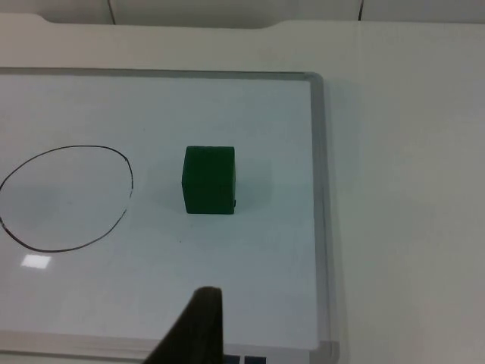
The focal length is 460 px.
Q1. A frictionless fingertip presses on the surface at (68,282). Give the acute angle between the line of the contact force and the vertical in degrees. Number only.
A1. 1

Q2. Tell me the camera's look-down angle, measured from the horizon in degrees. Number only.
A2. 48

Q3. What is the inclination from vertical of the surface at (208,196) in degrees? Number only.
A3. 3

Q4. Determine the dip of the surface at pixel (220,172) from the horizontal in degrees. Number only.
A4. 1

